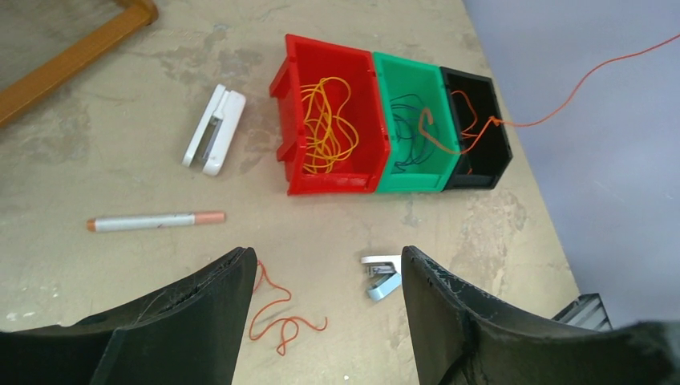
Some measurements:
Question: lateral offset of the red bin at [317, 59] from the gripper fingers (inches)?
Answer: Roughly 1.0 in left.

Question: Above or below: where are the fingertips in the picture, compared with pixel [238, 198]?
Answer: The fingertips appear below pixel [238, 198] in the picture.

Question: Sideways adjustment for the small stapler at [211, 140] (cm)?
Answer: I'd say 13.9 cm left.

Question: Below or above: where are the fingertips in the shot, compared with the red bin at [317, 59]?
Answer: The fingertips appear below the red bin at [317, 59] in the shot.

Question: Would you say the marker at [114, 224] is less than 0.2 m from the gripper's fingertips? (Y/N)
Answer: N

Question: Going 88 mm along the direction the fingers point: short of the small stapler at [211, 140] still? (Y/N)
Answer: Y

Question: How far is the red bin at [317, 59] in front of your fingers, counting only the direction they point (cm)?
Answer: Around 33.0 cm forward.

